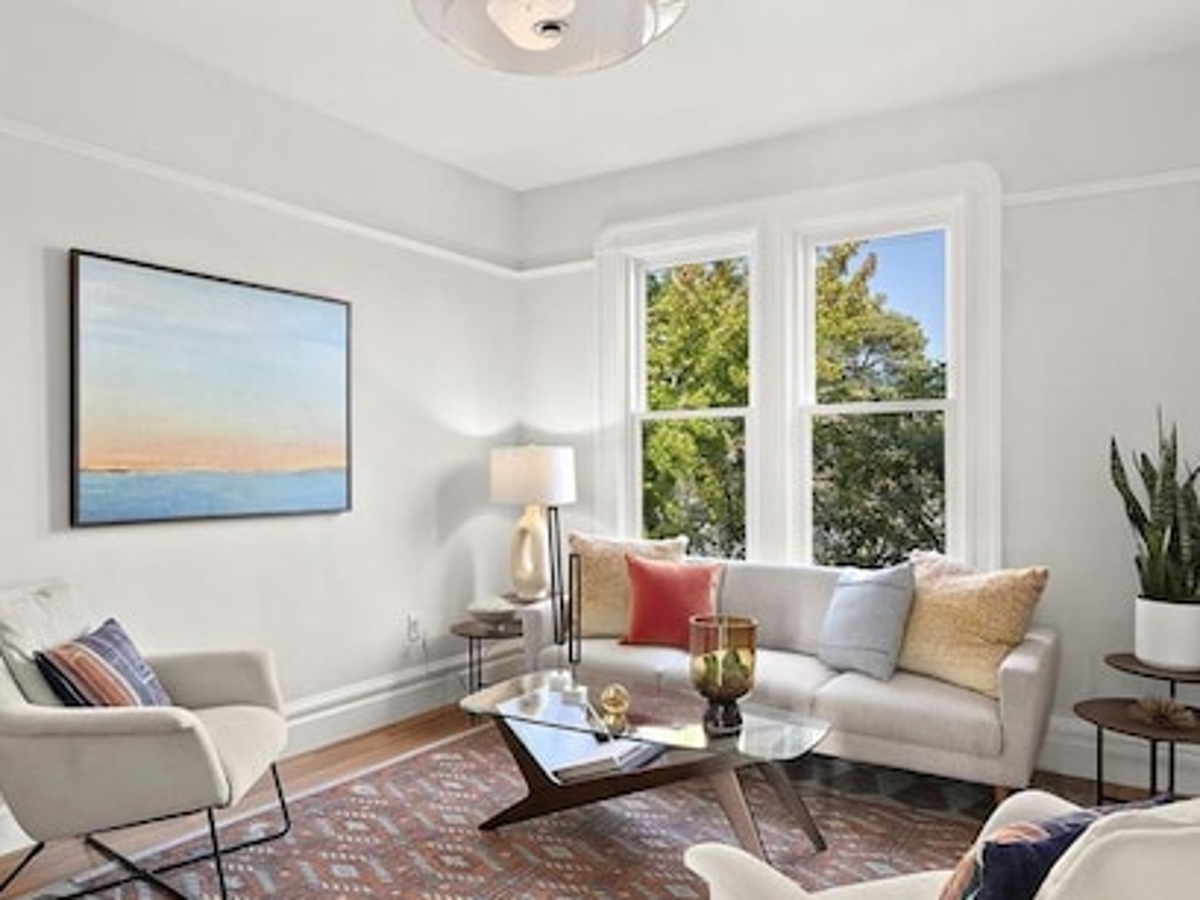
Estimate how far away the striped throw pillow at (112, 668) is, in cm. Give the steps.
Endpoints: (35, 655), (171, 706)
Real size ≈ 40.7 cm
Apparent size = √((171 - 35)² + (706 - 655)²) = 145 px
Focal length ≈ 980 px
Distance = focal length × real size / apparent size = 980 × 40.7 / 145 = 275.1 cm
